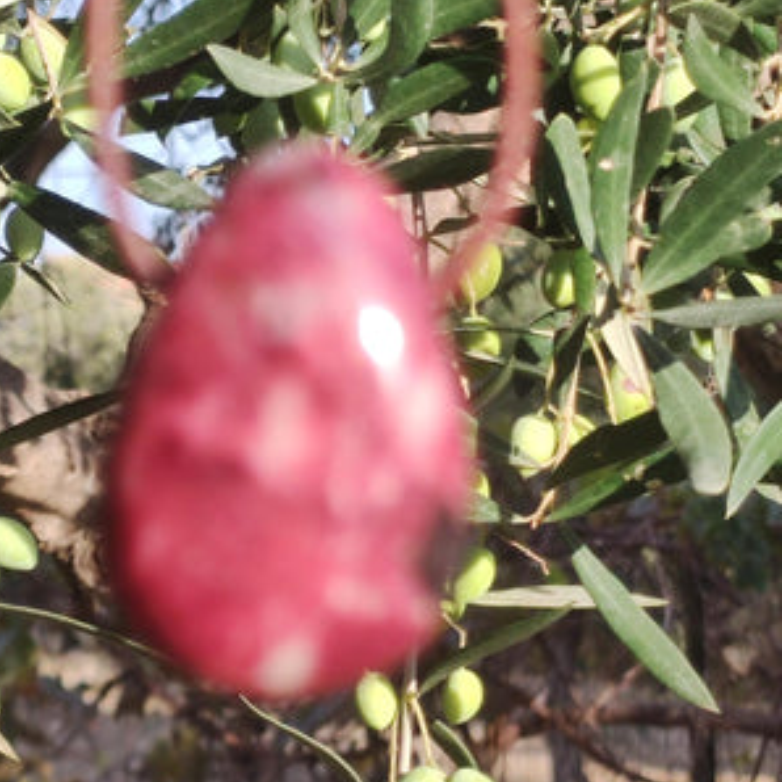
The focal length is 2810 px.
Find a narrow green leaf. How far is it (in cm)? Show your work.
Pixel: (617, 169)
Opposite edges: (612, 279), (633, 59)
Size in pixels = sqrt((633 - 612)^2 + (279 - 59)^2) = 221 px
Actual size: about 4.9 cm
Distance from the camera = focal length * actual size / size in pixels = 2810 * 4.9 / 221 = 62.3 cm
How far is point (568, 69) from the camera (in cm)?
70.3
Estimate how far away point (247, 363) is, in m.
0.454
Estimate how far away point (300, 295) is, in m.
0.453
